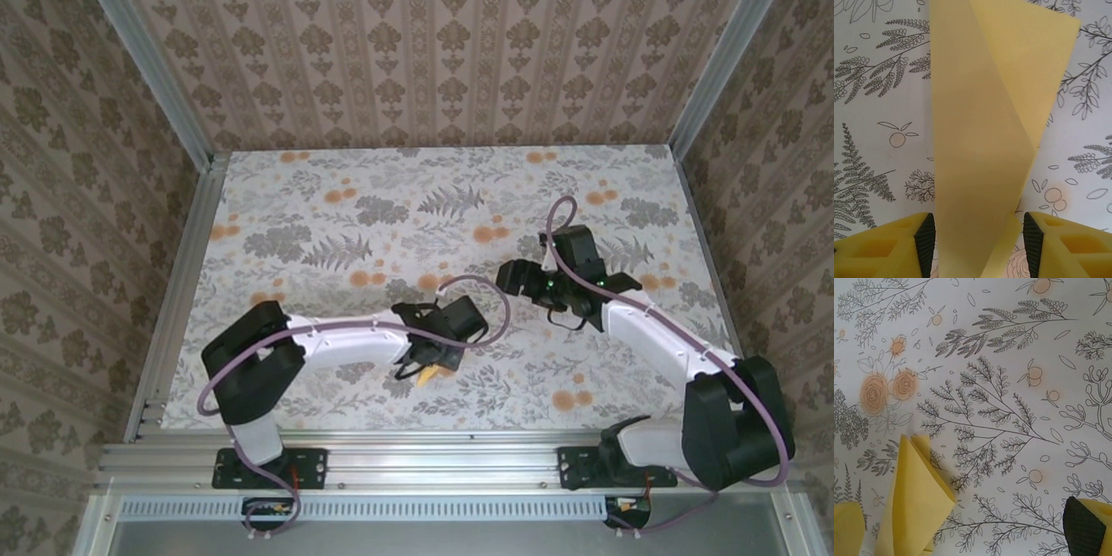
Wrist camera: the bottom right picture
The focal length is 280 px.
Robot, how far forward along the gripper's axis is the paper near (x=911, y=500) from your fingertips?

Estimated 10.1 centimeters.

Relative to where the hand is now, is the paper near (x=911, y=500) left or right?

Left, no doubt.

